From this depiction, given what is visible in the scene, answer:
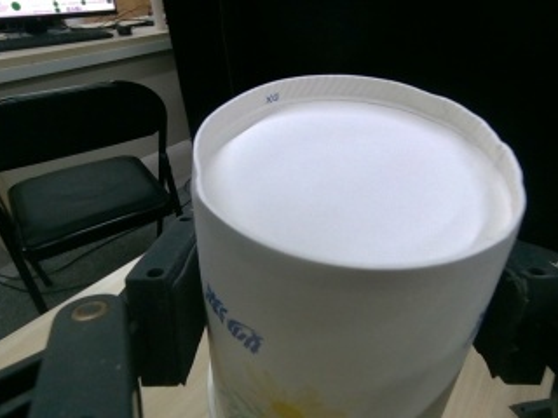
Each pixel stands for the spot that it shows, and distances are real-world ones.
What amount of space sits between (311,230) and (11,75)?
150.0 cm

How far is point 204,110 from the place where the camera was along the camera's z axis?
1.511 meters

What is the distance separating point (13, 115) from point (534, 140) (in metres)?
0.987

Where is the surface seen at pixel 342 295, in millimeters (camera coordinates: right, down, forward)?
(9, 12, 54)

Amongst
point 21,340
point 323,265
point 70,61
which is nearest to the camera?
point 323,265

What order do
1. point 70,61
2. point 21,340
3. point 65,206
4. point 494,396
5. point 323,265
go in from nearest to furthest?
point 323,265 < point 494,396 < point 21,340 < point 65,206 < point 70,61

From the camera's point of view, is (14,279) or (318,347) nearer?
(318,347)

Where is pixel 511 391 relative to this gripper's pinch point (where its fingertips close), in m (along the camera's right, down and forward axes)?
(0.198, 0.158, 0.220)

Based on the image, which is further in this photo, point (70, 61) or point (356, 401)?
point (70, 61)

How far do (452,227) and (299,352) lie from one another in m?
0.033

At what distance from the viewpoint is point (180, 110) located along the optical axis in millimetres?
1829

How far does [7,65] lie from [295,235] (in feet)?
4.952

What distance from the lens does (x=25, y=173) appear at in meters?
1.380

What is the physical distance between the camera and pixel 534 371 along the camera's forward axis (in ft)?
0.243

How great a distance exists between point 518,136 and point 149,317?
2.392 feet

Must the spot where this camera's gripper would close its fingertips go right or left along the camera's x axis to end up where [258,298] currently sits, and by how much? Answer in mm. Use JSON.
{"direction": "left", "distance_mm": 17}

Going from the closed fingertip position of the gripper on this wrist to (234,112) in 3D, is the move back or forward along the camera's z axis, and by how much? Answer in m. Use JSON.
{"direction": "back", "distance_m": 0.032}

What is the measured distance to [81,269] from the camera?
1.478 m

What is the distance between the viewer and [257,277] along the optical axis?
58mm

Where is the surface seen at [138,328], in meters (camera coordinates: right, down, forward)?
(-0.026, 0.023, 0.072)

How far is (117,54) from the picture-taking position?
58.08 inches

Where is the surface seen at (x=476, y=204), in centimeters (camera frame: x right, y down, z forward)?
(3.5, -0.1, 6.6)

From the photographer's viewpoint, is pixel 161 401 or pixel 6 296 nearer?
pixel 161 401

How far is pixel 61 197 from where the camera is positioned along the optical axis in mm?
1079

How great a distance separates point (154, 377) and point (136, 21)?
197.6 centimetres

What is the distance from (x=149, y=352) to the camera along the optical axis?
0.075 meters

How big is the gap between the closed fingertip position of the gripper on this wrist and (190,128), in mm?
1570
